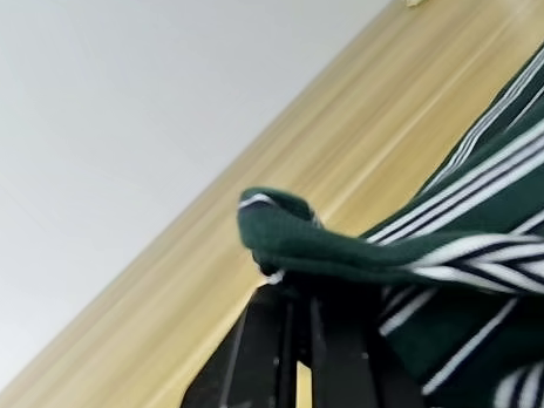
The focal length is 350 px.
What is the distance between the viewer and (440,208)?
0.534 ft

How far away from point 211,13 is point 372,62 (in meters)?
0.234

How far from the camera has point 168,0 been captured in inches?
20.16

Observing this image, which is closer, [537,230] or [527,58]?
[537,230]

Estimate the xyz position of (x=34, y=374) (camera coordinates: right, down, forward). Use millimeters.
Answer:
(-319, 230, 479)

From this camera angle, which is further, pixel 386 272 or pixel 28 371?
pixel 28 371

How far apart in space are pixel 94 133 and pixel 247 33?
257mm

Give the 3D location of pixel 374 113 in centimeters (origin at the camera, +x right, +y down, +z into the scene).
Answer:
(10.6, -9.3, 37.1)

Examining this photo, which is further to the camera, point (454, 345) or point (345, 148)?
point (345, 148)

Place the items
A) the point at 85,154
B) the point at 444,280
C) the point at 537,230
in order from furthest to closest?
the point at 85,154
the point at 537,230
the point at 444,280

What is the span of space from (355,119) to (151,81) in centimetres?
29.2

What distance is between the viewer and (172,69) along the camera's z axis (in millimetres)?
523

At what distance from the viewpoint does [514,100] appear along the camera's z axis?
226 millimetres

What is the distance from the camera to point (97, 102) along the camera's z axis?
0.497 metres

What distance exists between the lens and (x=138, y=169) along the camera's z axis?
52.4 cm

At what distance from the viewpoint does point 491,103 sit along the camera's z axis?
246 mm

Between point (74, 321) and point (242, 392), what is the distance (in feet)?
1.864

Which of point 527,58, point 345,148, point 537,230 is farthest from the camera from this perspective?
point 345,148

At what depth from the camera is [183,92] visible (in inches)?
20.91

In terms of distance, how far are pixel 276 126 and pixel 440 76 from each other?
0.264 metres

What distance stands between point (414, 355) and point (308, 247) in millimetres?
43

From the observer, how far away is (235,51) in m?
0.548

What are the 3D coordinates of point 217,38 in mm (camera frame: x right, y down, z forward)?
(-75, -232, 538)
